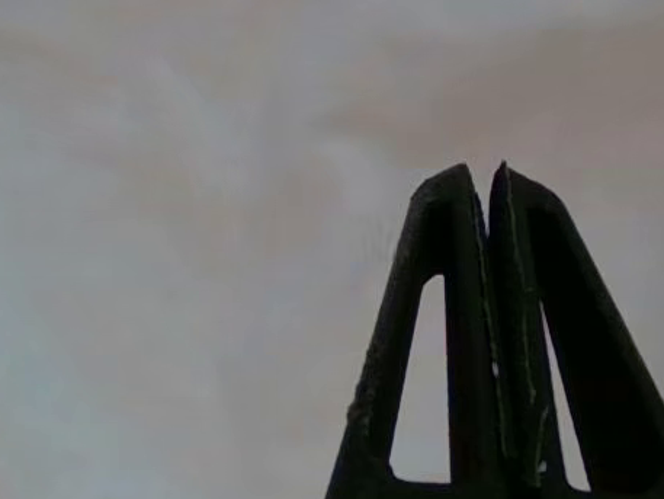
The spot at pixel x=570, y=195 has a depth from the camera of 16.5 cm.
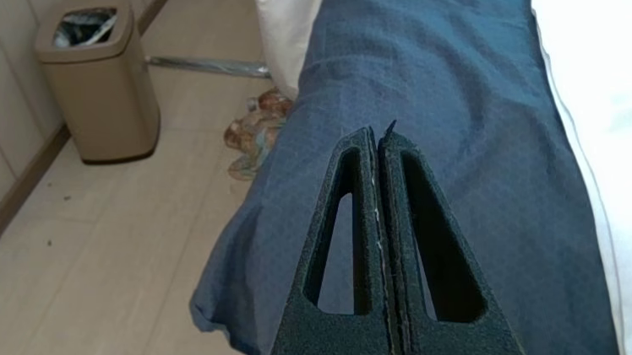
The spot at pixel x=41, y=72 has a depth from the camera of 153.6 cm.
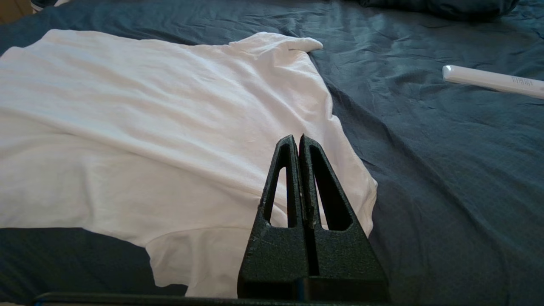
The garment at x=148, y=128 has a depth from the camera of 37.5 cm.
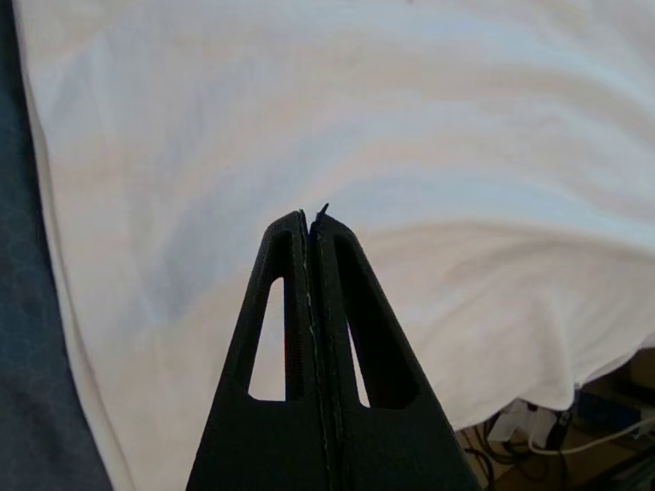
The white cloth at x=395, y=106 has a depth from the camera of 26.4 cm.
